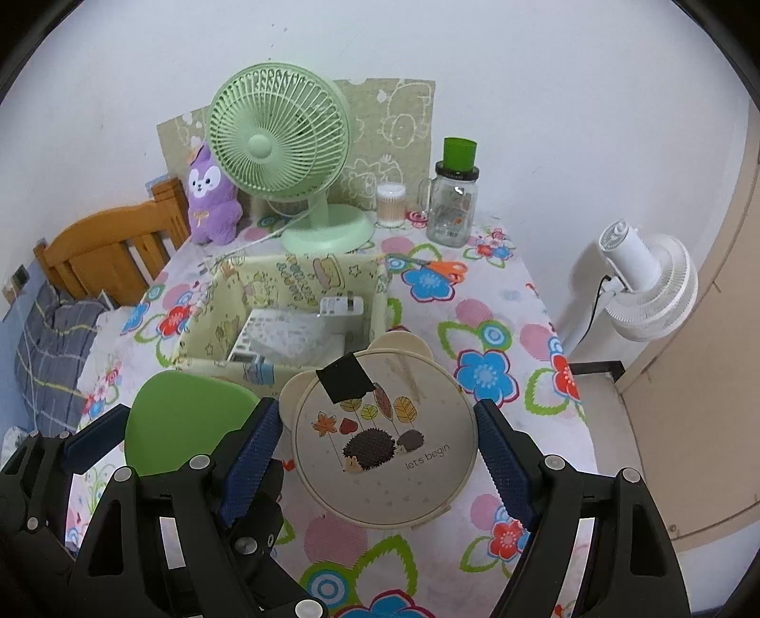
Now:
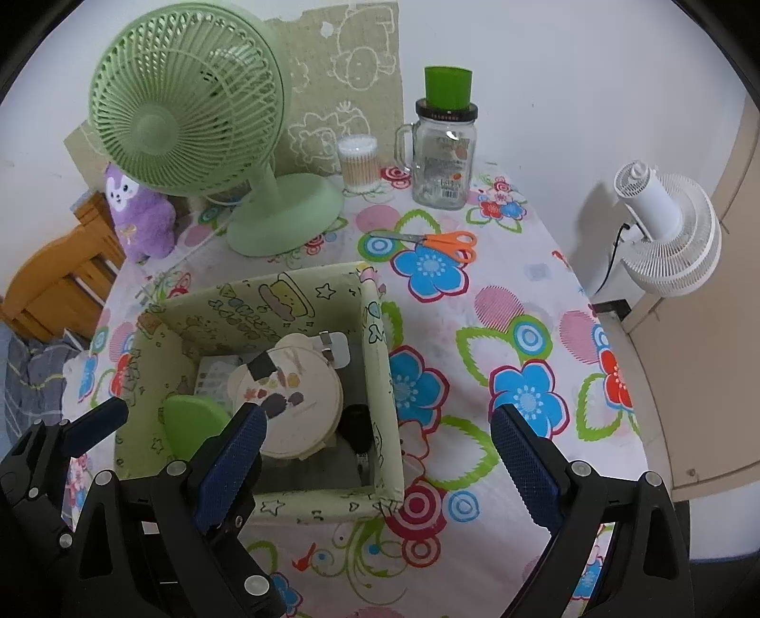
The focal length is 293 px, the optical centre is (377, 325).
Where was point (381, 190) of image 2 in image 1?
[403, 227]
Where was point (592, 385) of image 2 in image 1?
[542, 375]
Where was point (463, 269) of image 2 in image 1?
[453, 286]
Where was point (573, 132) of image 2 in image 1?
[567, 196]
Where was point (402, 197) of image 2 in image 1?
[418, 234]
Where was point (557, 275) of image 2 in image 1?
[526, 300]
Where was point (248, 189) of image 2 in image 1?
[304, 208]
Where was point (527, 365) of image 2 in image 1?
[489, 352]
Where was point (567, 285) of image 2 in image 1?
[533, 307]
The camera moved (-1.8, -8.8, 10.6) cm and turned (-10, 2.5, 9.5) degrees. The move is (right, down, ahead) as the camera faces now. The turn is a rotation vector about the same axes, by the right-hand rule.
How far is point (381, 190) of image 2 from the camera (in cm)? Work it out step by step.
Match in image 1: (403, 227)
Lens distortion: too large to triangulate
Estimated depth ≈ 40.2 cm
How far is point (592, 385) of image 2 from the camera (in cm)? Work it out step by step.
Match in image 1: (542, 375)
Lens distortion: too large to triangulate
Estimated depth ≈ 22.9 cm
